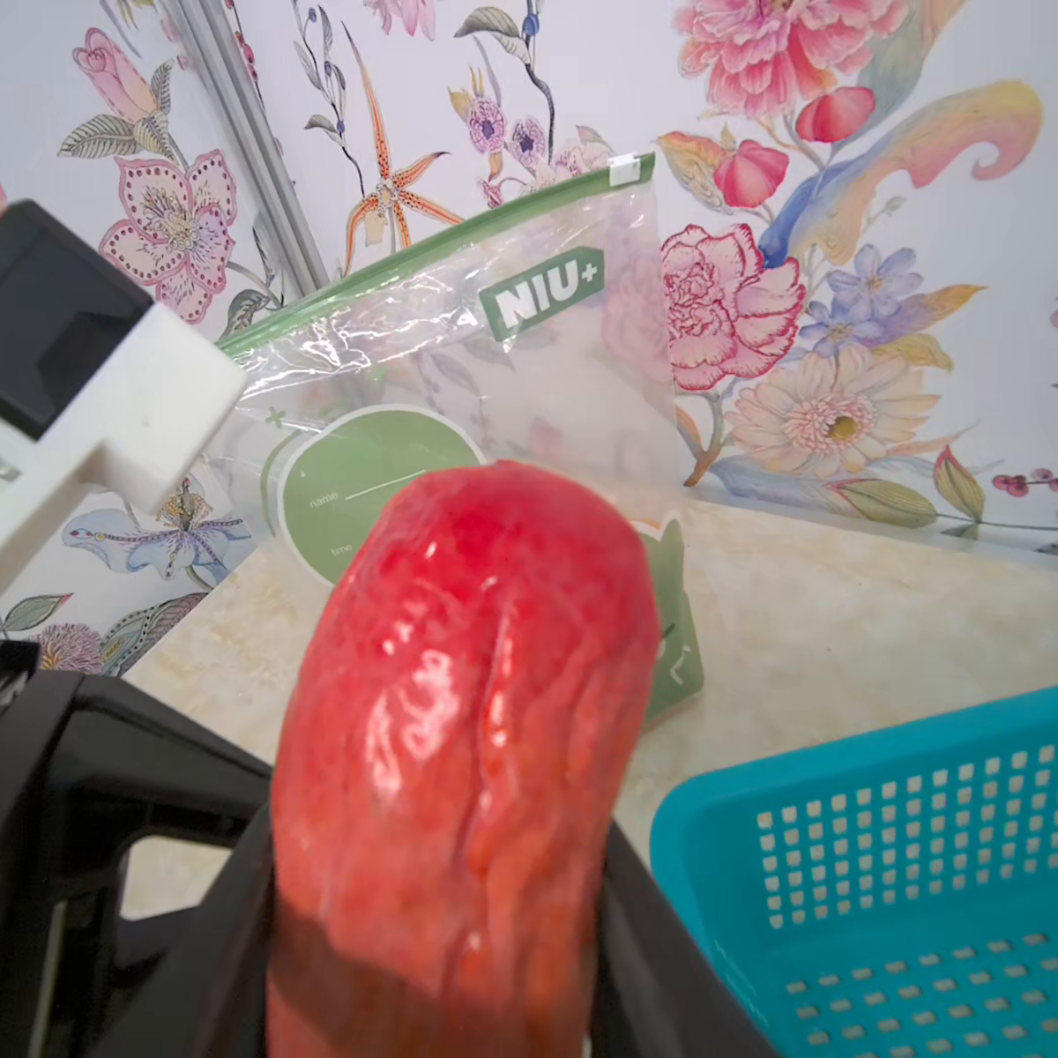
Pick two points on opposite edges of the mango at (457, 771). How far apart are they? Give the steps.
Real size ≈ 4.3 cm
Edge pixels: (280, 739), (616, 800)
Size in the image = √((616 − 280)² + (800 − 739)²) = 341 px
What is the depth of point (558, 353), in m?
0.299
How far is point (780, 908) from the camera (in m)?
0.282
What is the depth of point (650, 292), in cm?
30.2
